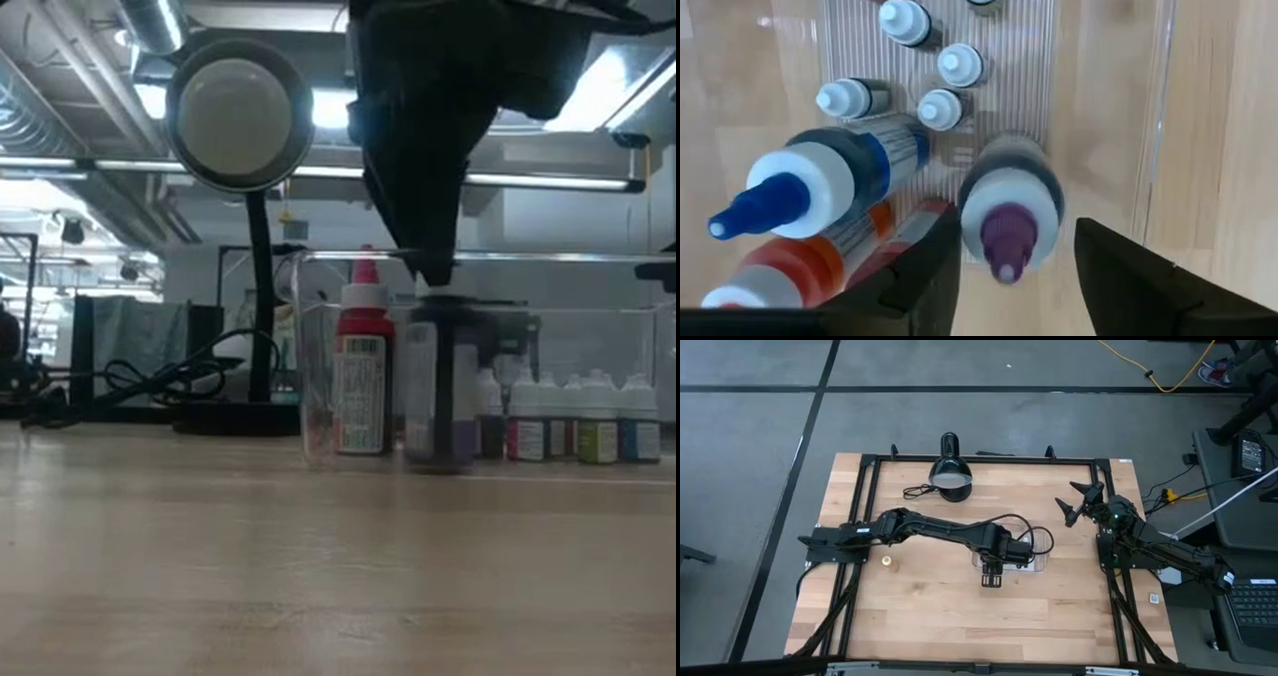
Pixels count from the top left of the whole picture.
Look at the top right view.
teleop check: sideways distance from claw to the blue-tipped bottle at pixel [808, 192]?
2.4 inches left
